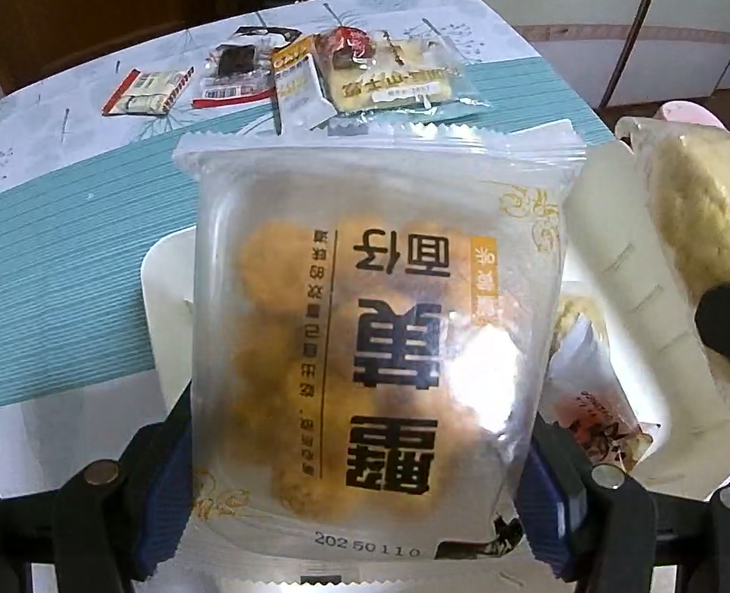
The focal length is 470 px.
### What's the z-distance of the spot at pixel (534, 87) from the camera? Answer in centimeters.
43cm

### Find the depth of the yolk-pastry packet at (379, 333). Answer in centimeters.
9cm

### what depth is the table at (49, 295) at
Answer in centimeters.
31cm

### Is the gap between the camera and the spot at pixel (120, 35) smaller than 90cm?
no

